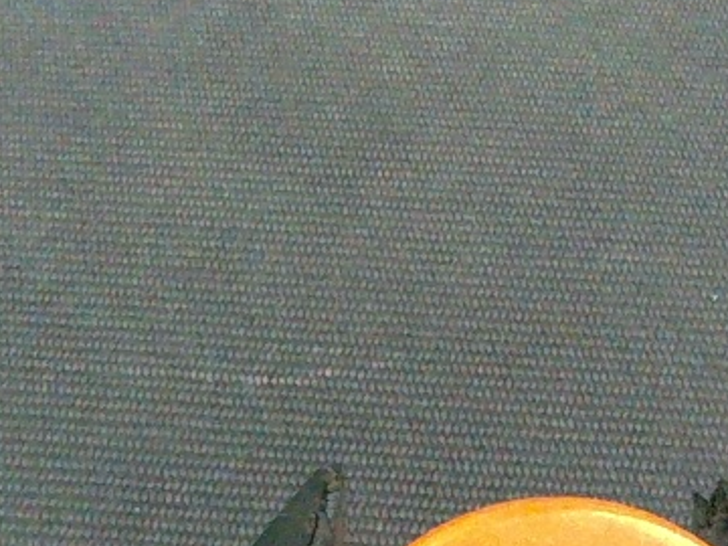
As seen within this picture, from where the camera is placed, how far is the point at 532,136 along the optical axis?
0.188 m

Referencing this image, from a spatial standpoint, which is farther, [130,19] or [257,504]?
[130,19]

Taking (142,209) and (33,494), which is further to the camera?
(142,209)

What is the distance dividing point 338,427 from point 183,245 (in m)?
0.055

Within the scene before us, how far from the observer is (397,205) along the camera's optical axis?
18.3cm

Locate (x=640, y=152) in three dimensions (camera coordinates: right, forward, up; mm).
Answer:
(64, 183, 28)

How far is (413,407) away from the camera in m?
0.162

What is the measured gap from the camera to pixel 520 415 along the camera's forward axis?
0.159 meters

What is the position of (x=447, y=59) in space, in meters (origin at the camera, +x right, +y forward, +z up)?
(0.021, 0.200, 0.053)

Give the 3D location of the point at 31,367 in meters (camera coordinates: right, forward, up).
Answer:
(-0.068, 0.175, -0.019)

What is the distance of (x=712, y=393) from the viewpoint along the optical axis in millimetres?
156

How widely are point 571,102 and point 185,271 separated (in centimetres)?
9.7

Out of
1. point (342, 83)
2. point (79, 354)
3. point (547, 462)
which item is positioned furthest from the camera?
point (342, 83)

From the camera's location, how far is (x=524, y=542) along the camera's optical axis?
0.074 metres

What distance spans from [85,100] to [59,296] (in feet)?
0.173

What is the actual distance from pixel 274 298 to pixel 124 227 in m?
0.039

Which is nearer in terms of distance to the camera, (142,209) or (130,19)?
(142,209)

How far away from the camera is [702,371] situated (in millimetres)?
159

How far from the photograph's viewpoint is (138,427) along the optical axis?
0.546 ft

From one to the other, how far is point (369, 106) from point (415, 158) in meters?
0.019

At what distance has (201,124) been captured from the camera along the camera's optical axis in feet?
0.651

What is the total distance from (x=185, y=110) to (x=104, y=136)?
2.0cm

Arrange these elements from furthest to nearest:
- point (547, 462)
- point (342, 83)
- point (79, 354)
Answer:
point (342, 83)
point (79, 354)
point (547, 462)
